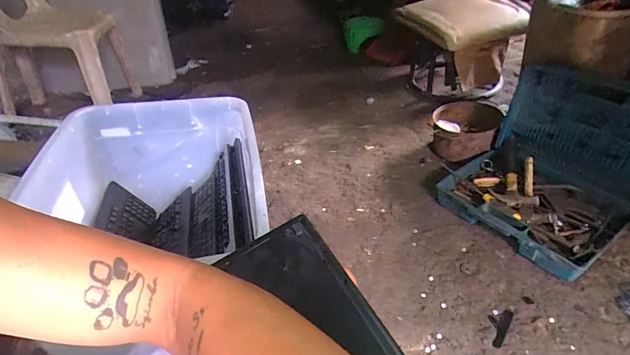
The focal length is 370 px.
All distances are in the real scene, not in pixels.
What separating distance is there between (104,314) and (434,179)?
1.062m

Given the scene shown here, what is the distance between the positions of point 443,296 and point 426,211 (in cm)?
28.3

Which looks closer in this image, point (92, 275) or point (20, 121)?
point (92, 275)

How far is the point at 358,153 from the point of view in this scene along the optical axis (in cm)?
136.1

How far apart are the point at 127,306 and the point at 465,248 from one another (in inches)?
36.48

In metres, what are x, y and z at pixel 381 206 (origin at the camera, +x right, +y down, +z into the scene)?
(0.205, 0.090, 1.149)

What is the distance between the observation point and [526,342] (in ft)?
2.573

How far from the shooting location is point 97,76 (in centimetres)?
121.8

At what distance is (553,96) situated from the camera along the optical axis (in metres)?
1.031

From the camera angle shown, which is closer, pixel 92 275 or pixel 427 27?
pixel 92 275

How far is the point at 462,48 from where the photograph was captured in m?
1.315

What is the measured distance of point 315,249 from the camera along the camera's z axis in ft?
1.327

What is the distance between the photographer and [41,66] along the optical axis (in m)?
1.391

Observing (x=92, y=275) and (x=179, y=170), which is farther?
(x=179, y=170)

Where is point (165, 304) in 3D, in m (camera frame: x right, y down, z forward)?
(-0.110, 0.094, 0.273)

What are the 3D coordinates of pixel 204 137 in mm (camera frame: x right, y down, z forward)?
(-285, -102, 955)

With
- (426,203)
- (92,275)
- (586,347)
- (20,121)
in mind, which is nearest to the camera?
(92,275)

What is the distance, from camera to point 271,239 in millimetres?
439

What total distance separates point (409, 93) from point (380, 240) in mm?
714

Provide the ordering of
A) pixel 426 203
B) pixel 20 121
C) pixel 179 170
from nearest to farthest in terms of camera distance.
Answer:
1. pixel 179 170
2. pixel 426 203
3. pixel 20 121

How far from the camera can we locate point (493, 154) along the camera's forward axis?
3.777 ft

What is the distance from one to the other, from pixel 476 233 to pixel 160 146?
872mm

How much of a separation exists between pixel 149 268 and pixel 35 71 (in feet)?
4.997
